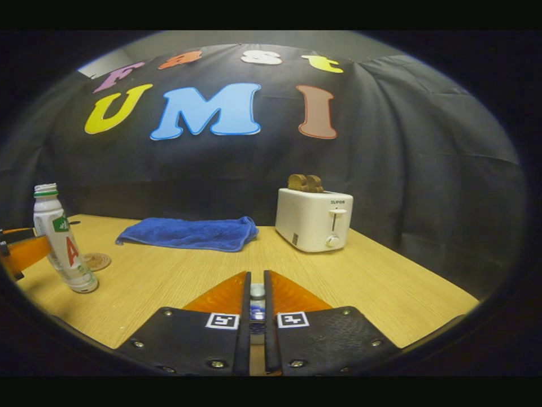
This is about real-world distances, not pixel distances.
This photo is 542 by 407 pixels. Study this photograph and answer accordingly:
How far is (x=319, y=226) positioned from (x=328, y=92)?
0.655m

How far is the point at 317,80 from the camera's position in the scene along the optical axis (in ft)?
2.011

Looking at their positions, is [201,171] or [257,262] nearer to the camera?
[257,262]

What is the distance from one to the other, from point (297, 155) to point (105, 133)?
0.773 m

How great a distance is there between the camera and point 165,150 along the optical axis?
0.510 metres

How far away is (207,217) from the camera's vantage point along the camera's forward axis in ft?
1.907

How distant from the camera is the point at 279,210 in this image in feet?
1.835

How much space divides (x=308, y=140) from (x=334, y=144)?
110 mm

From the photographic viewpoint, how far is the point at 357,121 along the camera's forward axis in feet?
2.081

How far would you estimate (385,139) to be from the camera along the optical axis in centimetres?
57.6

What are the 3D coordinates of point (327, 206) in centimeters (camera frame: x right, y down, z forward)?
(11.9, 0.5, 36.5)

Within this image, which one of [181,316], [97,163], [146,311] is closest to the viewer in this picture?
[181,316]

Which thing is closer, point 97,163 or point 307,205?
point 307,205

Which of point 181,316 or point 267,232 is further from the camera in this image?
point 267,232

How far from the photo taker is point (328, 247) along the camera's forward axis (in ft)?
1.281

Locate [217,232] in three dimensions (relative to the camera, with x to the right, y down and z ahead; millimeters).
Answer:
(-132, 81, 431)

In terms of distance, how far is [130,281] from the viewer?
0.196 metres

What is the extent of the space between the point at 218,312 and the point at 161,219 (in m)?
0.502

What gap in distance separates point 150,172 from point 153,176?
2.2 cm

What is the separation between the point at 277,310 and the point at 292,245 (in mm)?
381

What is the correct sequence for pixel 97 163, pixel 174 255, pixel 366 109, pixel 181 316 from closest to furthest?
pixel 181 316
pixel 174 255
pixel 97 163
pixel 366 109

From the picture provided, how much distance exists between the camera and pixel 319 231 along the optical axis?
1.245 feet

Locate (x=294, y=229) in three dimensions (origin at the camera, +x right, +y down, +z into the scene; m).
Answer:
(0.059, 0.072, 0.432)
